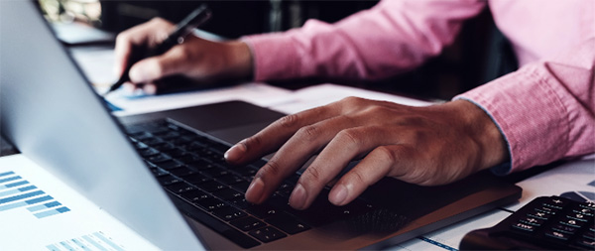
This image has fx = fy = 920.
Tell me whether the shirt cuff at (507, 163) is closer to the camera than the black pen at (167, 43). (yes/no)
Yes.

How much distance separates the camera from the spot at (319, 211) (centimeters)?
57.3

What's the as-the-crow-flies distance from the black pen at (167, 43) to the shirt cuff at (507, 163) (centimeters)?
41.3

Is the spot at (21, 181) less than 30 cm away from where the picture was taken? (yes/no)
No.

